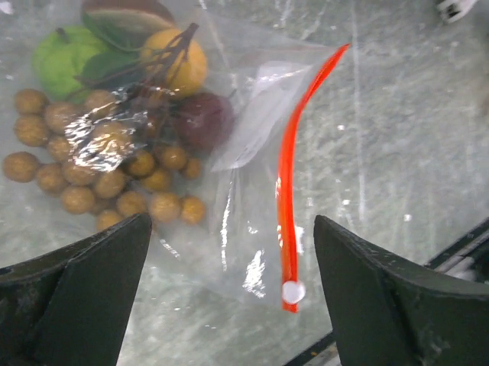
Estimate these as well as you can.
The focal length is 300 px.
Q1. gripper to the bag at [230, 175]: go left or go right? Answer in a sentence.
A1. For alignment with the bag at [230, 175], the direction of travel is left.

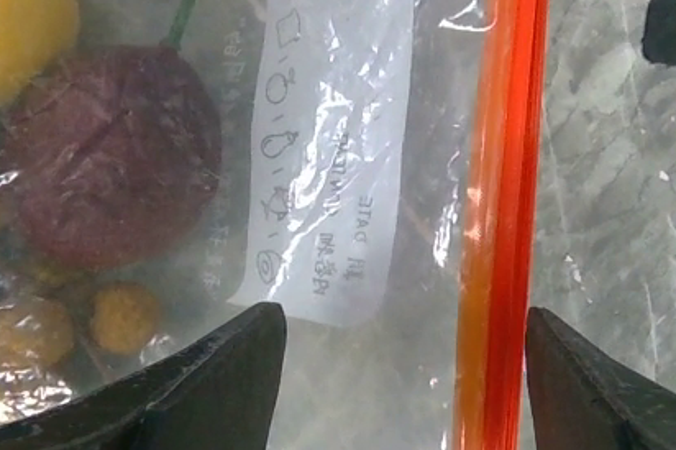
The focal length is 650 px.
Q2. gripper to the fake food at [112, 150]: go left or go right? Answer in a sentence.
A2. For alignment with the fake food at [112, 150], the direction of travel is left.

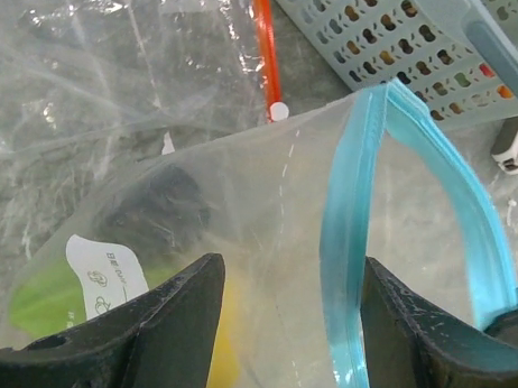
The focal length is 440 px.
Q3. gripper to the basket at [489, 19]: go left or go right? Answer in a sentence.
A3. For alignment with the basket at [489, 19], the direction of travel is right.

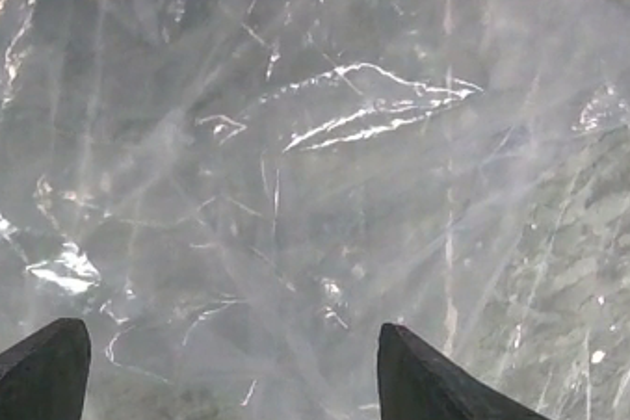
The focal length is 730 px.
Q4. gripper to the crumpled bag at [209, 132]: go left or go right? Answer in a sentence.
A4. For alignment with the crumpled bag at [209, 132], the direction of travel is left.

